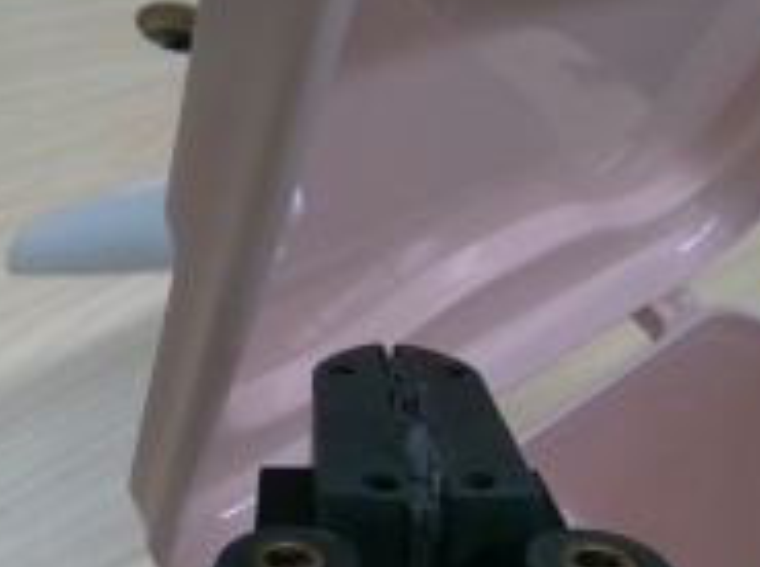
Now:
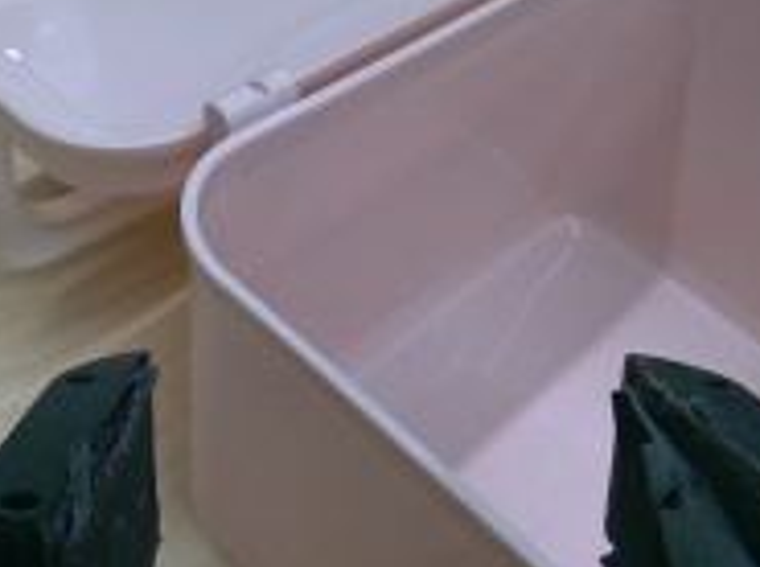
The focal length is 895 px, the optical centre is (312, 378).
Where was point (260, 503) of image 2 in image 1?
out of view
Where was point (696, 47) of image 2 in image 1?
[706, 418]
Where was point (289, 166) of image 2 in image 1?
out of view
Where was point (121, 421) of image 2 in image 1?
on the gripper
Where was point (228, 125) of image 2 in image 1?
out of view
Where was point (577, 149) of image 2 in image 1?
[580, 476]
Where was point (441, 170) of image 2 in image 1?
hidden
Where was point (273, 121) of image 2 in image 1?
out of view
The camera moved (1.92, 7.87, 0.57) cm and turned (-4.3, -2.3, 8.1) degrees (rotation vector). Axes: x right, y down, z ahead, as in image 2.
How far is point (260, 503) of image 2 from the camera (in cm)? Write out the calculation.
Same point in image 1: out of view, so can't triangulate
Estimated depth ≈ 21.0 cm
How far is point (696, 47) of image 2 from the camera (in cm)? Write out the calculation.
Same point in image 1: (706, 418)
Lens distortion: small
With the camera's turn undone = (706, 418) rotated by (4.3, 2.3, -8.1) degrees = (747, 291)
Parallax in y = 291 - 47 = 244 px
Pixels from centre = 291 - 378 = -87 px
Depth = (focal length · move down - pixels from centre · move ahead) / parallax = (895 · 7.87 - (-87) · 0.57) / 244 = (7043.65 - (-49.59)) / 244 = 7093.24 / 244 = 29.1 cm
